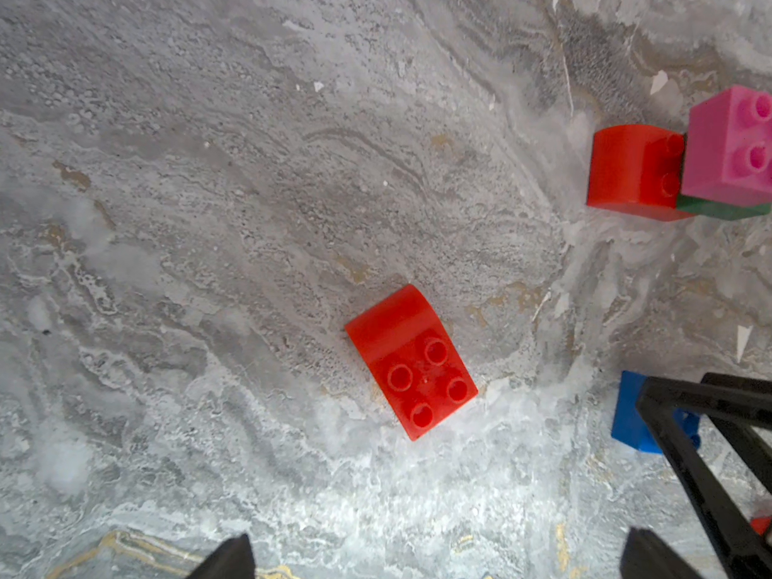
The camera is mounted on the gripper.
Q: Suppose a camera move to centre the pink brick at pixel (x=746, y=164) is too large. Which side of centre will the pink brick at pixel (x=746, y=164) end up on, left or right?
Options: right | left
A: left
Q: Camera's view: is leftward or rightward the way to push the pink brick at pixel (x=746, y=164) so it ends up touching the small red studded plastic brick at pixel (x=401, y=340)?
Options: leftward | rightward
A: leftward
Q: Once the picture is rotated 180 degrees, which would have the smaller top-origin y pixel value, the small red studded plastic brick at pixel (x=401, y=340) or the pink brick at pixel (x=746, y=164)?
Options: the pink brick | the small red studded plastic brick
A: the small red studded plastic brick
